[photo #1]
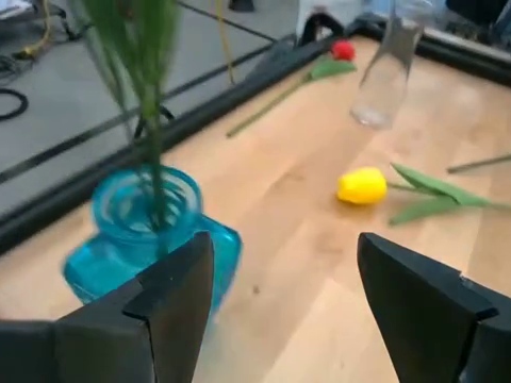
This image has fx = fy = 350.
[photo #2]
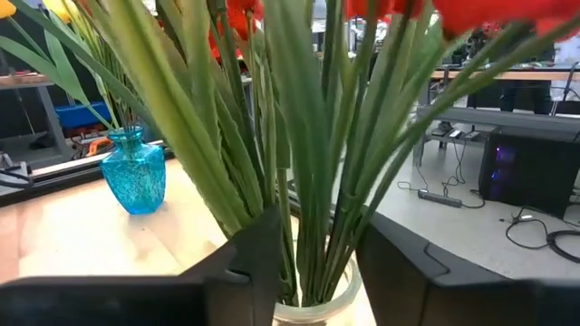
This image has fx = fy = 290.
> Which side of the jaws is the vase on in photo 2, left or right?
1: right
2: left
2
